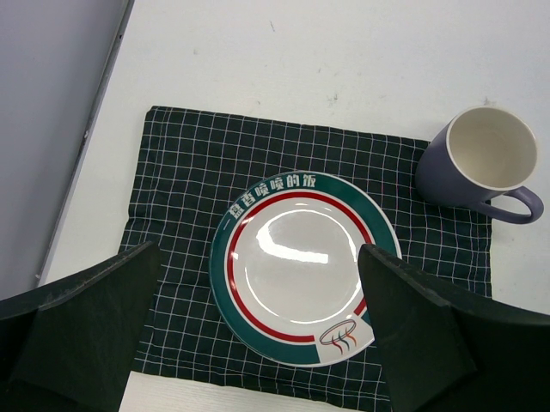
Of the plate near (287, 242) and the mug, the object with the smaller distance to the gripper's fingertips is the plate.
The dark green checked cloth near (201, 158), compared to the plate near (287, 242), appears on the left side in the image.
